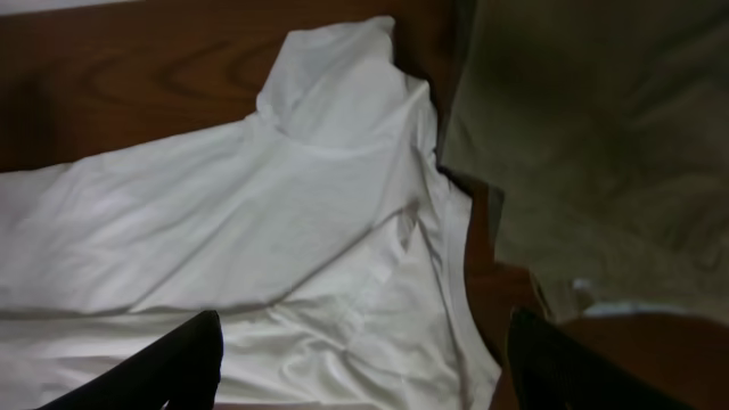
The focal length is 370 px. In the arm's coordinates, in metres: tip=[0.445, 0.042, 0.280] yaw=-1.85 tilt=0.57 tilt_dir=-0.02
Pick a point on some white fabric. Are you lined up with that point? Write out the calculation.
White fabric: pixel (279, 218)
Where the gripper would land: (409, 272)
Error right in the picture ≈ -0.142 m
Error up in the picture ≈ 0.058 m
Picture right, in the arm's axes = (cos(yaw), sin(yaw)) = (cos(-1.85), sin(-1.85)) = (-0.276, -0.961)
Picture up, in the arm's axes = (-sin(yaw), cos(yaw)) = (0.961, -0.276)
Move = error right × picture right + error up × picture up = -0.142 × (-0.276, -0.961) + 0.058 × (0.961, -0.276) = (0.095, 0.120) m
Goal = tip + move = (0.445, 0.042) + (0.095, 0.120) = (0.540, 0.162) m
Length of the move = √(0.095² + 0.120²) = 0.153 m
Lined up (within 0.02 m)? 0.153 ≥ 0.02, so no
